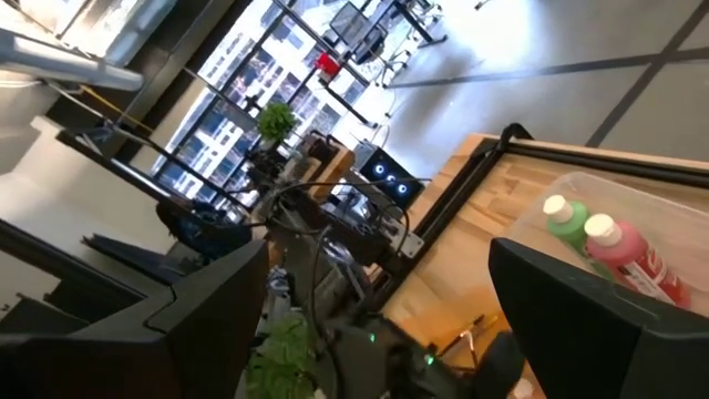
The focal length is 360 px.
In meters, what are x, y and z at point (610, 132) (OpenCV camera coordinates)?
(1.238, -0.309, 1.713)

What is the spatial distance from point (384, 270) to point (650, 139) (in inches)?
56.82

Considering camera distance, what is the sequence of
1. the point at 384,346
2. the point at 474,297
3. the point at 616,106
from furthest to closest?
1. the point at 616,106
2. the point at 474,297
3. the point at 384,346

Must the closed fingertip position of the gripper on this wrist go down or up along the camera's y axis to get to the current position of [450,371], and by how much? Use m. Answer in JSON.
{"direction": "down", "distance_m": 0.144}

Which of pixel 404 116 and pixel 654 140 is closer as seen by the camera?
pixel 654 140

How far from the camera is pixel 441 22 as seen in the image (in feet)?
15.929

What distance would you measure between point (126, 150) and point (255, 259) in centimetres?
518.9

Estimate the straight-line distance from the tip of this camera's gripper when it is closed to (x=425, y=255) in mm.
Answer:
762

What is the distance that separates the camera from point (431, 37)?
4.756 meters

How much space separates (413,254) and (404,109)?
142.34 inches

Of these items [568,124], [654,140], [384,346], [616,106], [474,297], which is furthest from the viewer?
[568,124]

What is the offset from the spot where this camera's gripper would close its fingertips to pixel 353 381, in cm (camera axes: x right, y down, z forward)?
(-1.0, 13.4, 18.8)

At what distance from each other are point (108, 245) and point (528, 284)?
4394 millimetres

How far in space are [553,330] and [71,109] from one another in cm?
493.4

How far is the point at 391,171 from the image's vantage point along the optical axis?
2629mm

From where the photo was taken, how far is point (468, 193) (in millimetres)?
849

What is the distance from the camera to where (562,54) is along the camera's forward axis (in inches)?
95.70

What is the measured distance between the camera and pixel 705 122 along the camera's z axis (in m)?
1.398

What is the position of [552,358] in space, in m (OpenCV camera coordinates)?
(0.045, 0.036, 0.081)

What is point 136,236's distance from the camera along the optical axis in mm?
4156

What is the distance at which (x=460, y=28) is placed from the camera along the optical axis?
13.943ft

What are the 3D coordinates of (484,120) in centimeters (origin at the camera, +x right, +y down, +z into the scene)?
(98.3, -57.1, 268.5)

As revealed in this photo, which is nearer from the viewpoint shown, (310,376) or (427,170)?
(310,376)

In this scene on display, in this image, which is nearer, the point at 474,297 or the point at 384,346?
the point at 384,346

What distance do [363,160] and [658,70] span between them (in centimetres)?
169.4

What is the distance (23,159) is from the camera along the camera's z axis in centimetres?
382.3

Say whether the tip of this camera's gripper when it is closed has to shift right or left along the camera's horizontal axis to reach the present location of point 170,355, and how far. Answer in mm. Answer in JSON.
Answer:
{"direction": "left", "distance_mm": 40}
